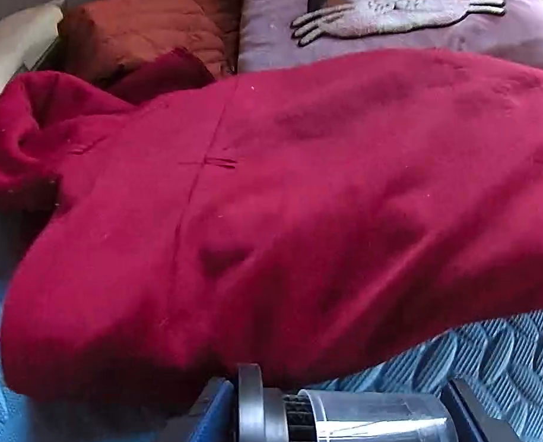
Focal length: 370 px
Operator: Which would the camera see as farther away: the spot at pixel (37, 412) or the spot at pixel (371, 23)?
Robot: the spot at pixel (371, 23)
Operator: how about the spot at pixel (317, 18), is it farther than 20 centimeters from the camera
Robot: yes
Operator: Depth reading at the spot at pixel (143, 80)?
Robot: about 29.2 centimeters
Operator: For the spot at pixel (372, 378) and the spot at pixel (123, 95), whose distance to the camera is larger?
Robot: the spot at pixel (123, 95)
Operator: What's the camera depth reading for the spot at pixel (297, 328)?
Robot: about 11.3 centimeters
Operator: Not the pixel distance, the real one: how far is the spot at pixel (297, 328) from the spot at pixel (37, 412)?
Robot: about 12.6 centimeters
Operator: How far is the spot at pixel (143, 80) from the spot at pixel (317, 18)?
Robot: about 21.6 centimeters
